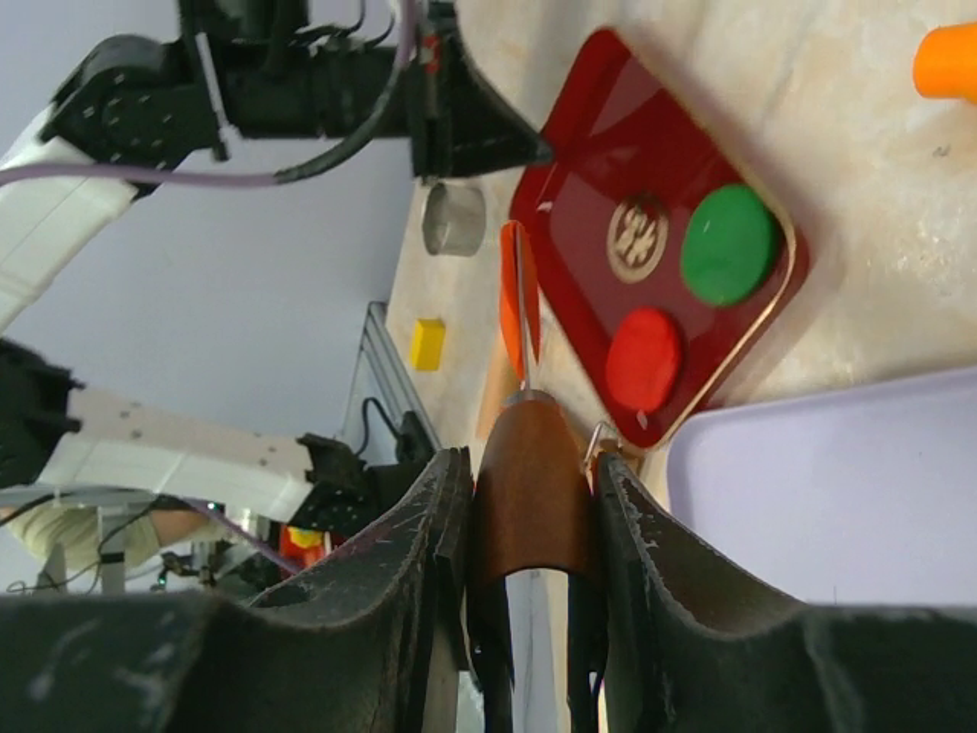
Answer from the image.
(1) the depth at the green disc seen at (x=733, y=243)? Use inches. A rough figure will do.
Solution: ~13 inches
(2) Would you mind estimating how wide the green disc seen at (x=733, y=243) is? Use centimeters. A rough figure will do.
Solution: ~6 centimeters
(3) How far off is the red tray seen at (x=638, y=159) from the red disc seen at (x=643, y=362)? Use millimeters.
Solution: ~128 millimeters
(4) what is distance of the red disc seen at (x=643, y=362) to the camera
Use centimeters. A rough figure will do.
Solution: ~40 centimeters
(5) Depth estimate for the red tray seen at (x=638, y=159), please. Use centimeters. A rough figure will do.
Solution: ~41 centimeters
